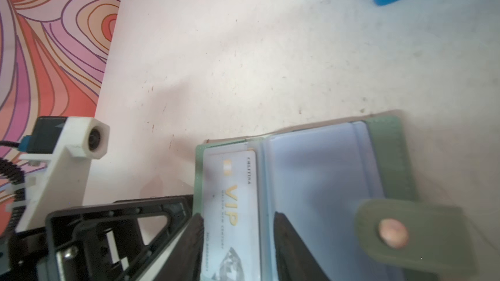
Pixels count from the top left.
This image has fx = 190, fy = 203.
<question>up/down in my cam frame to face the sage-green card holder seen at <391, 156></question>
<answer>Up</answer>
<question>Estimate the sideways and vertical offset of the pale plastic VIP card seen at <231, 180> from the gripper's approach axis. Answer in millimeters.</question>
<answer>Left: 2 millimeters and down: 28 millimeters</answer>
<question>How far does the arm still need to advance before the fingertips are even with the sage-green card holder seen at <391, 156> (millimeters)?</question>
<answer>Around 14 millimeters</answer>
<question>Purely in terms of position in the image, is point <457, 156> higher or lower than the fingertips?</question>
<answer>Higher</answer>
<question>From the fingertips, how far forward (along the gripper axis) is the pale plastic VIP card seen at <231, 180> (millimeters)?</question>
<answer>Around 54 millimeters</answer>
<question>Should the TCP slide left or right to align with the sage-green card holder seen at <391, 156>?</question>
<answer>Right</answer>
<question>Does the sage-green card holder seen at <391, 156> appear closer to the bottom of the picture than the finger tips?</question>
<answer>No</answer>
